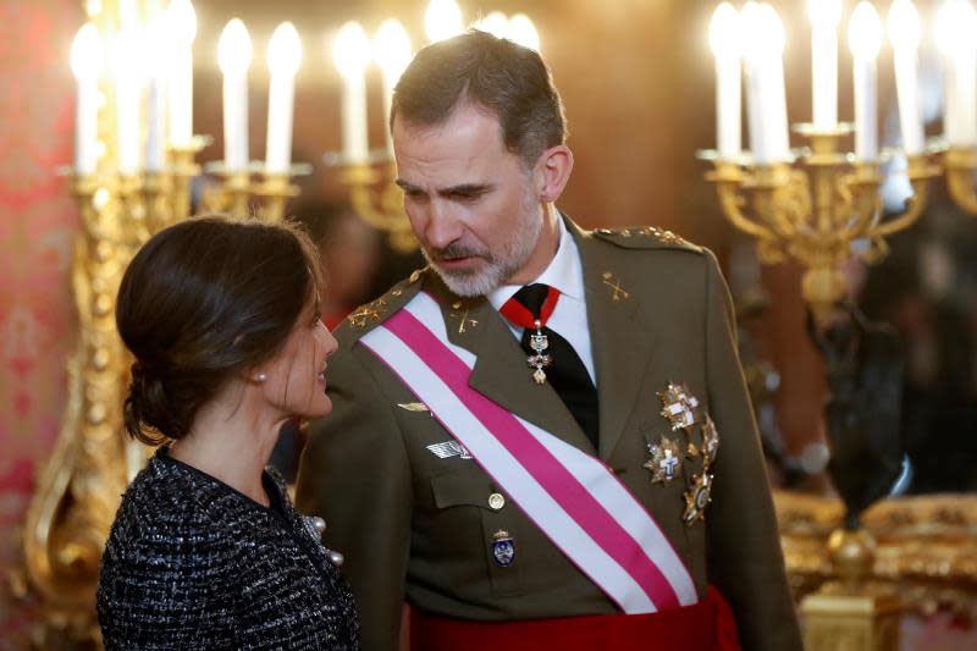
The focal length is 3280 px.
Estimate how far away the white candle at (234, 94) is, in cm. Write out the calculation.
Edge pixels: (234, 18), (234, 171)
Actual size ≈ 27.8 cm
Size in the image = 171 - 18 = 153 px
Depth = focal length · actual size / size in the image = 3280 · 27.8 / 153 = 596.0 cm
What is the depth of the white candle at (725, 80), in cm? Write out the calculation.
Edge pixels: (722, 2), (729, 157)
Actual size ≈ 25.9 cm
Size in the image = √((729 - 722)² + (157 - 2)²) = 155 px
Depth = focal length · actual size / size in the image = 3280 · 25.9 / 155 = 548.1 cm
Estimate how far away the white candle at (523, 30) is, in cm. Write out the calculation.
Edge pixels: (509, 16), (540, 51)
Actual size ≈ 9.1 cm
Size in the image = √((540 - 509)² + (51 - 16)²) = 47 px
Depth = focal length · actual size / size in the image = 3280 · 9.1 / 47 = 635.1 cm
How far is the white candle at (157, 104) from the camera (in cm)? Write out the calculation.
Edge pixels: (157, 20), (155, 171)
Actual size ≈ 27.3 cm
Size in the image = √((157 - 155)² + (171 - 20)²) = 151 px
Depth = focal length · actual size / size in the image = 3280 · 27.3 / 151 = 593.0 cm
